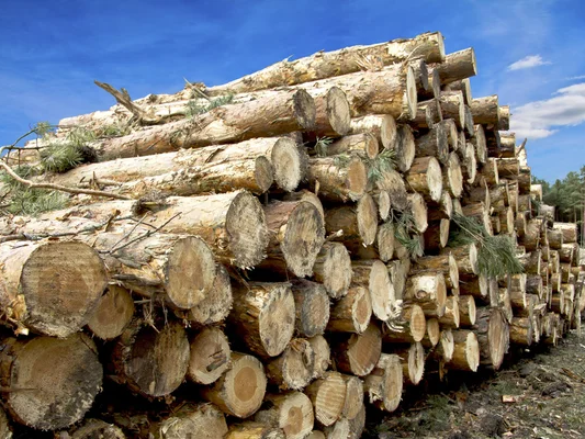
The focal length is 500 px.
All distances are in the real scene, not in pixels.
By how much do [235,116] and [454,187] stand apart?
268 cm

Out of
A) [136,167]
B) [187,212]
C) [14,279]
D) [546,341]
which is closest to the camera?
[14,279]

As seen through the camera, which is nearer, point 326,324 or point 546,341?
point 326,324

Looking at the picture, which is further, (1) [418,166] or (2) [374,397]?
(1) [418,166]

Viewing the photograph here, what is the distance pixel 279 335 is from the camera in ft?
9.64

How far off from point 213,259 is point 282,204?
79 cm

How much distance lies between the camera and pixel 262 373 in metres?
2.97

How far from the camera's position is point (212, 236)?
8.57ft

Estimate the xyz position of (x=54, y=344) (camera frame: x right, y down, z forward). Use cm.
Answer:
(-98, 51, 209)

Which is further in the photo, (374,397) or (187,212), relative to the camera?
(374,397)

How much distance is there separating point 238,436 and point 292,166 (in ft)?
5.54

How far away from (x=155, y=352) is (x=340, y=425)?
176 centimetres

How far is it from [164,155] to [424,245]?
2.74 meters

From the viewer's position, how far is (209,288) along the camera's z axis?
2.43 metres

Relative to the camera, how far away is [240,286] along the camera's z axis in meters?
2.94

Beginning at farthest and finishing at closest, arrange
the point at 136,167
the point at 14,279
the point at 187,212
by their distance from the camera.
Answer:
the point at 136,167 > the point at 187,212 > the point at 14,279

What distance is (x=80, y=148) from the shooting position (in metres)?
4.89

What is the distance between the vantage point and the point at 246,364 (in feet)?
9.37

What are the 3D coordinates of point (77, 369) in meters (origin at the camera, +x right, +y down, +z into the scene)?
(-0.92, 0.64, 2.17)

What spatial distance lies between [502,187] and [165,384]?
18.5ft

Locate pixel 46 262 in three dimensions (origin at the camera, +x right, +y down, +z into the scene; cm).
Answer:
(-91, 16, 188)

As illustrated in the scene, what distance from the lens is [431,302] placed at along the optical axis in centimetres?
453

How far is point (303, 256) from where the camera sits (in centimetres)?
311
